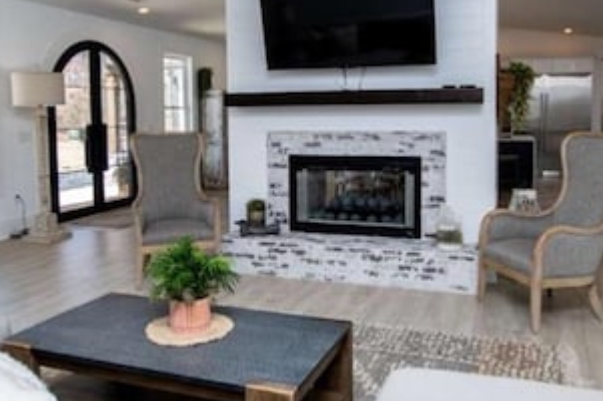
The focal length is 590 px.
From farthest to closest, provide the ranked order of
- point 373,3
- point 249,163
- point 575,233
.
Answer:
point 249,163 > point 373,3 > point 575,233

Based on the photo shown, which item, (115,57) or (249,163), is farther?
(115,57)

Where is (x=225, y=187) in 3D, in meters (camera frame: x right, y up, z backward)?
(-1.23, 0.24, -9.59)

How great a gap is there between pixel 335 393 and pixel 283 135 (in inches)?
102

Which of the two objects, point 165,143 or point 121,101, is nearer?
point 165,143

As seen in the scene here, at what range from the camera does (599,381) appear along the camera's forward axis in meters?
2.81

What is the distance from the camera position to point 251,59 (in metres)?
4.68

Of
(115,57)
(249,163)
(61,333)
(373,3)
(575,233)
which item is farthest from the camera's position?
(115,57)

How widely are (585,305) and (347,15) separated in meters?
2.52

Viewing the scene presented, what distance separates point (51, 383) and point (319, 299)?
1.85m

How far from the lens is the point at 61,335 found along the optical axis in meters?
2.39

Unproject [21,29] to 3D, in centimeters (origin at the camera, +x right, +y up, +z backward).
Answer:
(-311, 191, -640)

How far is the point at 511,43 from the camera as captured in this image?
34.4ft

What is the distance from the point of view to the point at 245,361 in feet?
7.01

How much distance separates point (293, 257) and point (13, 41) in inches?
164

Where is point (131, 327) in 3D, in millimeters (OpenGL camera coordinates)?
(-694, -510, -2468)

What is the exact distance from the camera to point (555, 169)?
1106cm

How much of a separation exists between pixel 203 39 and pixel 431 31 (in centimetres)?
655

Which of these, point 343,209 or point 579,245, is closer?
point 579,245

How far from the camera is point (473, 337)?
3.33 metres

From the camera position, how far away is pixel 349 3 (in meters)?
4.14

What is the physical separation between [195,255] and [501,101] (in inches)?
206

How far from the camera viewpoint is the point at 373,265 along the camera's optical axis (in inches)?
169
